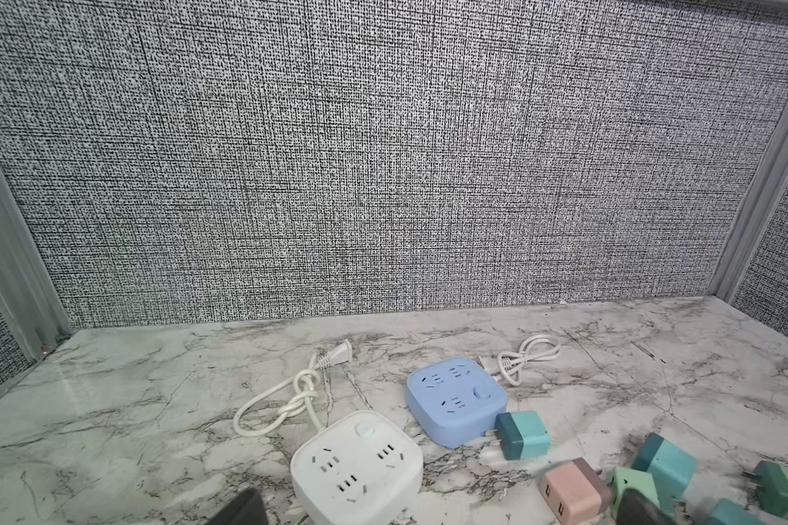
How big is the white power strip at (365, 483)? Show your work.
Physical size ≈ 10.1 cm
Endpoints: (321, 430), (394, 518)
Size in the image = √((394 − 321)² + (518 − 430)²) = 114 px
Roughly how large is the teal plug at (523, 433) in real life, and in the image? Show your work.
Physical size ≈ 4.8 cm
Endpoints: (499, 438), (545, 429)
Size in the image = √((545 − 499)² + (438 − 429)²) = 47 px
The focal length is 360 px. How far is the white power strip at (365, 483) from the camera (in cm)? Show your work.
Depth = focal length × physical size ÷ size in the image = 360 × 10.1 ÷ 114 = 31.9 cm
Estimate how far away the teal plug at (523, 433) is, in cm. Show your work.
Depth = focal length × physical size ÷ size in the image = 360 × 4.8 ÷ 47 = 36.8 cm
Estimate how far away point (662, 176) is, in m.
0.654
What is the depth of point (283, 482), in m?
0.330
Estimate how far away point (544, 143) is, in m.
0.584
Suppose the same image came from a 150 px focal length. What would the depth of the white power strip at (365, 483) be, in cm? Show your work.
Depth = focal length × physical size ÷ size in the image = 150 × 10.1 ÷ 114 = 13.3 cm
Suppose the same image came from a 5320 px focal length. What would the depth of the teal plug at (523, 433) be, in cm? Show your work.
Depth = focal length × physical size ÷ size in the image = 5320 × 4.8 ÷ 47 = 543.3 cm
